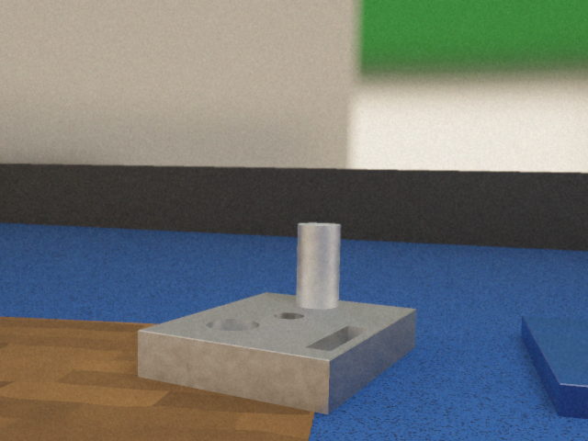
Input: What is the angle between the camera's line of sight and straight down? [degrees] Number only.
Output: 86
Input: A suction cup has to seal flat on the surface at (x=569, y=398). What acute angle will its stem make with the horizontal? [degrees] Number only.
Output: 0
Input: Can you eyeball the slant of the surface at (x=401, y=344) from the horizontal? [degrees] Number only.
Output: 90
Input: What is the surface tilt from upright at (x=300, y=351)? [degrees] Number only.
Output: 88
